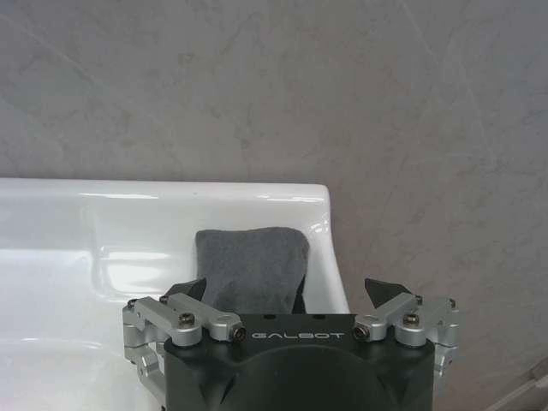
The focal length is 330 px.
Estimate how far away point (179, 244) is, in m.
0.31
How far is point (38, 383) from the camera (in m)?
0.26
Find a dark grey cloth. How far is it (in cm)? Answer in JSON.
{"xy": [253, 269], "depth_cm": 26.1}
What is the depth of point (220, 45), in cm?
24.4
